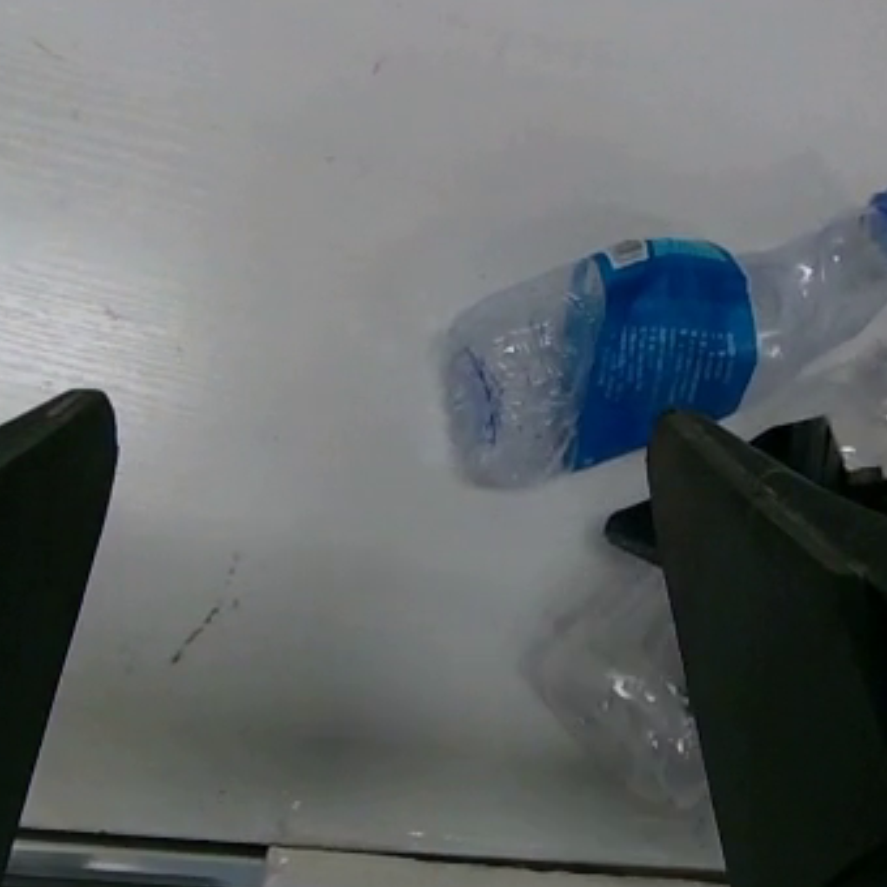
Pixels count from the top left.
Does the bottle at x=564, y=363 lie left or right of the jaws?
right
From this vantage point, how far off is the bottle at x=564, y=363? Use cm.
33.8
